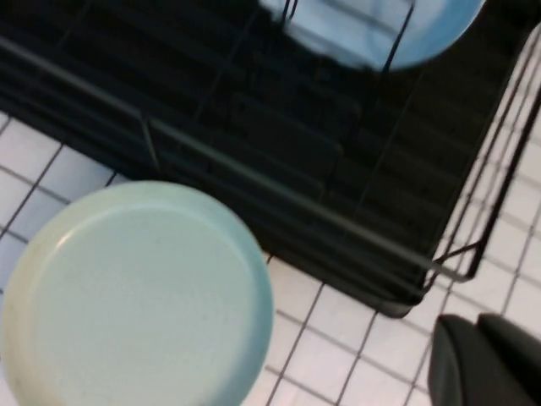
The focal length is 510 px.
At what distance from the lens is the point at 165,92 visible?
1.457 ft

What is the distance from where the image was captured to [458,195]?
17.86 inches

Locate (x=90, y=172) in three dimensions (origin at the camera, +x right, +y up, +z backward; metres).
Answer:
(-0.148, 0.031, -0.440)

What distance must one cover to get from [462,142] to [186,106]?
0.249 meters

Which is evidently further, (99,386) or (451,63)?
(451,63)

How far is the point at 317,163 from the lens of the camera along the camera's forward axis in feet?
1.436

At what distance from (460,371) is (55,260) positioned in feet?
1.169

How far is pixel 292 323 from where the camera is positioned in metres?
0.417

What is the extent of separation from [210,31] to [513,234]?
0.328m

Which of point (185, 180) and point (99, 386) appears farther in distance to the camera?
point (185, 180)

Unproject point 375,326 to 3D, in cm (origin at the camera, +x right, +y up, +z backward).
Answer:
(9.3, -9.8, -42.7)

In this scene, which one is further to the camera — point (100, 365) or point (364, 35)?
point (364, 35)

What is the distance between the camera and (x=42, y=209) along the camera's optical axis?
0.430m

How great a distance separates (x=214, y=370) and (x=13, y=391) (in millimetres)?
139

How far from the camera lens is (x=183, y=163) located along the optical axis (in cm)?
41.9

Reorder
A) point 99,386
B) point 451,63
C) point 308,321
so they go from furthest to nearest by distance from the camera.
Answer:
point 451,63
point 308,321
point 99,386

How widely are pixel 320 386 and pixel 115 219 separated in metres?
0.209

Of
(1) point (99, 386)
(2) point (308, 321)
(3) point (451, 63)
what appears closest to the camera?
(1) point (99, 386)

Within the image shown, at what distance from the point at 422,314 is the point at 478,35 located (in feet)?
0.867

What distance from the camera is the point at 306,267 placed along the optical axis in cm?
42.4

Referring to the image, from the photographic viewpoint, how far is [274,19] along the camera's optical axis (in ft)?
1.503

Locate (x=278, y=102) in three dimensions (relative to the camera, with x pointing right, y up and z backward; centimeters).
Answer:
(1.3, 9.3, -45.0)

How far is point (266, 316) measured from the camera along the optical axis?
395 millimetres
